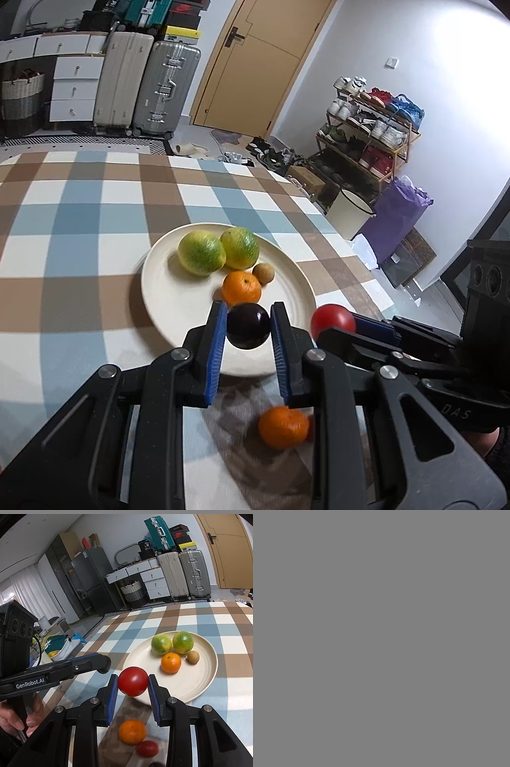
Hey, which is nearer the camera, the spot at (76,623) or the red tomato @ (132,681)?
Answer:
When the spot at (76,623) and the red tomato @ (132,681) are compared by distance to the camera, the closer is the red tomato @ (132,681).
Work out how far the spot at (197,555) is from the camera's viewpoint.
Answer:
The camera sees the spot at (197,555) at a depth of 119.0 cm.
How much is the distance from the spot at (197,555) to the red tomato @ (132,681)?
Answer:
In the real scene, the spot at (197,555) and the red tomato @ (132,681) are separated by 197.6 cm, point to point.
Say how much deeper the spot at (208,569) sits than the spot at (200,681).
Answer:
Along the optical axis, the spot at (208,569) lies beyond the spot at (200,681) by 130.2 cm.
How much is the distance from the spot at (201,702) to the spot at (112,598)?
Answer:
Between the spot at (201,702) and the spot at (112,598), the distance is 234.0 cm.
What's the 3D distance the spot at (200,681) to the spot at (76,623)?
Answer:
distance from the spot at (200,681) to the spot at (76,623) is roughly 371.4 cm
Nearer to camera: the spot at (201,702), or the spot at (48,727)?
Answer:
Measured from the camera, the closer of the spot at (201,702) and the spot at (48,727) is the spot at (48,727).
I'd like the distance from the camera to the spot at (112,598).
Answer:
The spot at (112,598) appears at a camera distance of 225.7 cm.
